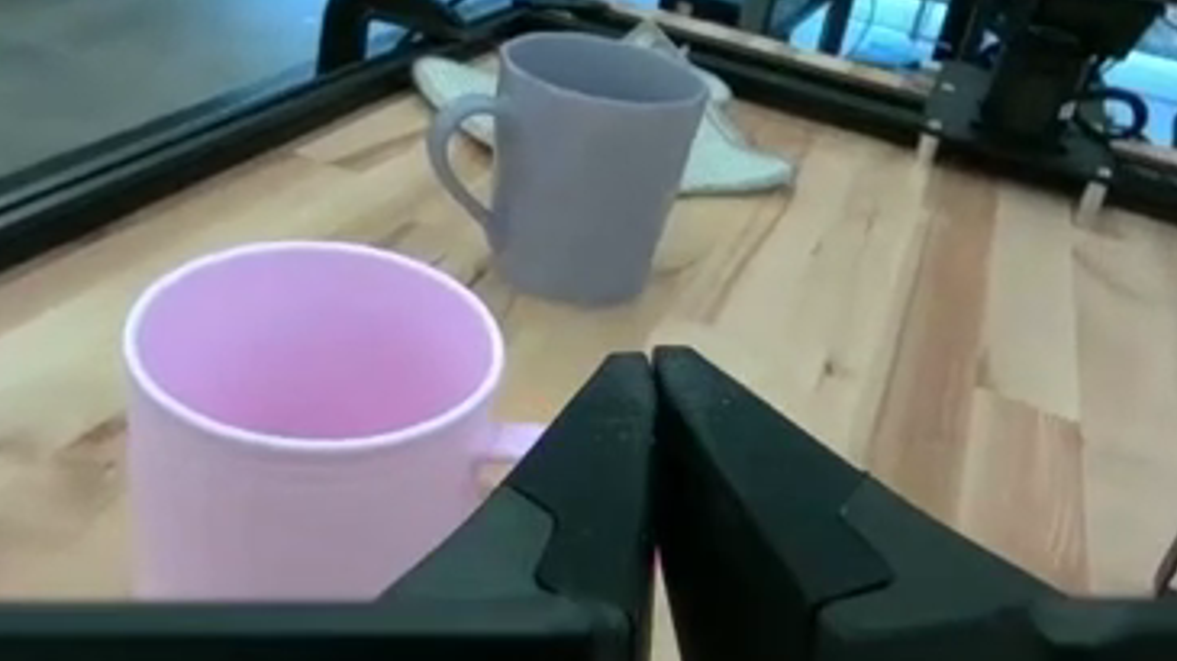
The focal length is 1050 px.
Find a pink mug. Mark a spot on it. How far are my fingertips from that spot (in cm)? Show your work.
Where the fingertips would meet: at (646, 396), depth ≈ 11.0 cm
Pink mug: at (314, 398), depth ≈ 28.4 cm
Forward = object depth - fingertip depth = 28.4 - 11.0 = 17.4 cm
Right of the fingertips ≈ -7.4 cm
Down from the fingertips ≈ 3.1 cm
Straight-line distance = √(forward² + right² + down²) = √(17.4² + (-7.4)² + 3.1²) = 19.2 cm
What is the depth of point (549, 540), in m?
0.065
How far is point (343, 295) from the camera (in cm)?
28.0
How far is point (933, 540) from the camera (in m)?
0.065
